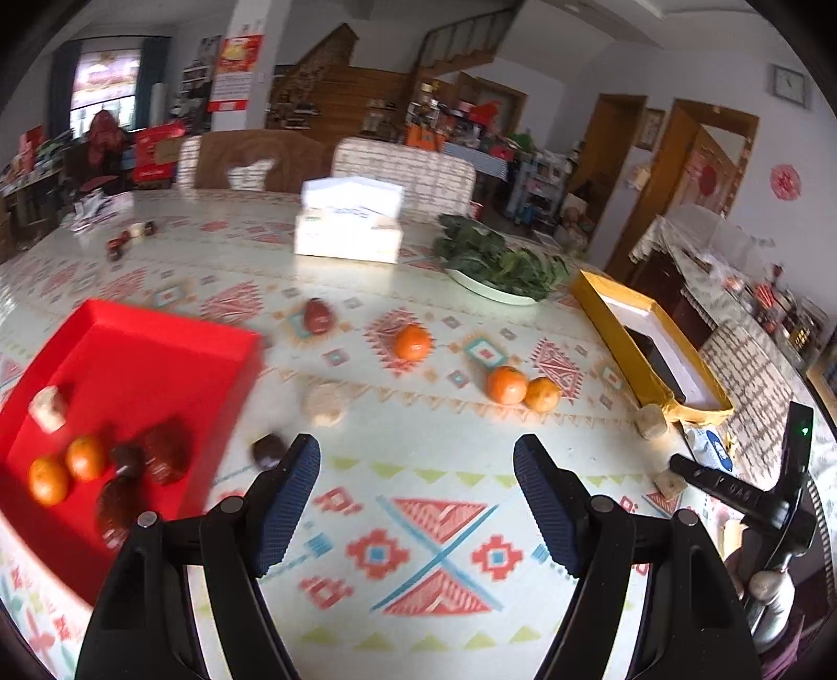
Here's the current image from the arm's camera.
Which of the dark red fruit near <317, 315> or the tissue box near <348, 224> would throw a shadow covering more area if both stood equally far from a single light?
The tissue box.

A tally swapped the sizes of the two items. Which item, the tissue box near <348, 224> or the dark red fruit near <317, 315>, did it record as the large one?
The dark red fruit.

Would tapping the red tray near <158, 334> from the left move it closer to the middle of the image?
Yes.

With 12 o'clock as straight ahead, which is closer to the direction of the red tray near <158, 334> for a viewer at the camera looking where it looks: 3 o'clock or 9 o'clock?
9 o'clock.

